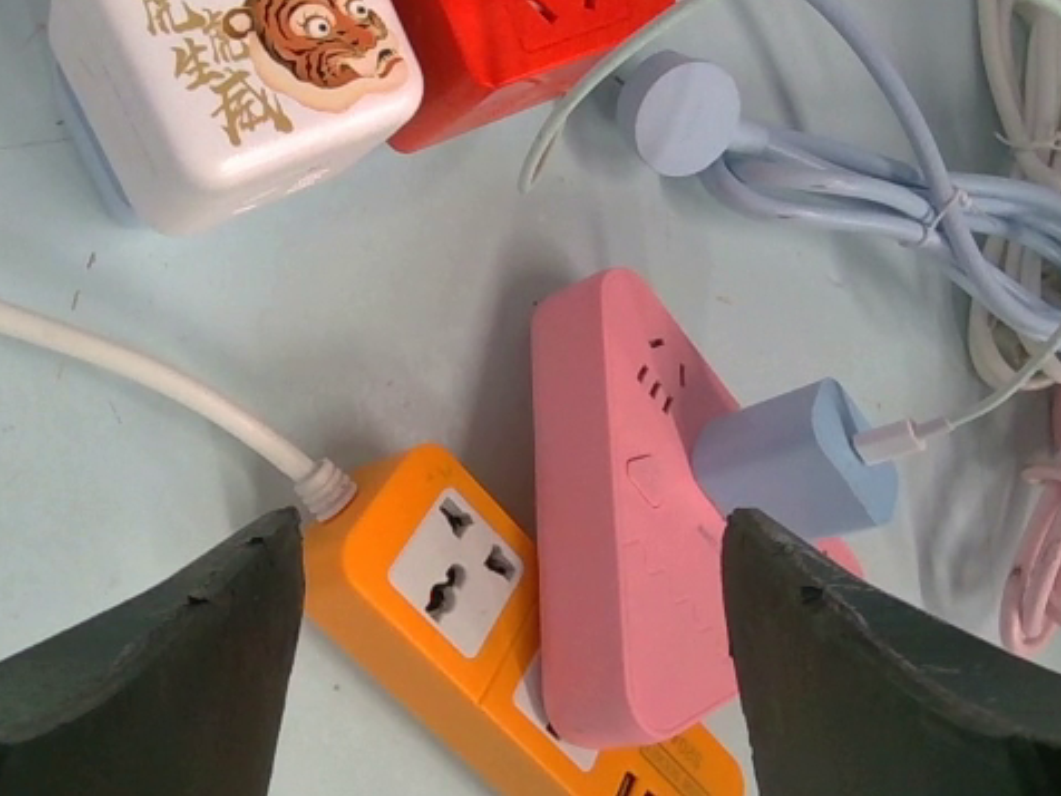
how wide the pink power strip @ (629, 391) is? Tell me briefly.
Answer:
2.1 in, roughly.
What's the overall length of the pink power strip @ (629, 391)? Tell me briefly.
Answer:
Around 5.2 in long.
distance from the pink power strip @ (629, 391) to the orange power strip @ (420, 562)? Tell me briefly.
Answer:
Straight line: 3.0 in.
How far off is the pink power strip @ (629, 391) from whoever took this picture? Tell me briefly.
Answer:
10.7 in from the camera.
